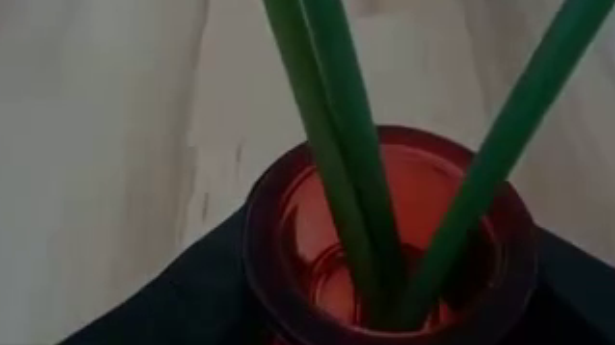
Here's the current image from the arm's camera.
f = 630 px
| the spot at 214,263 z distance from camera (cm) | 7.9 |
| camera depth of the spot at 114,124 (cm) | 24.7 |
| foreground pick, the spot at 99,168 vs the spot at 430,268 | spot at 430,268 |
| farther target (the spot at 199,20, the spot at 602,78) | spot at 199,20 |
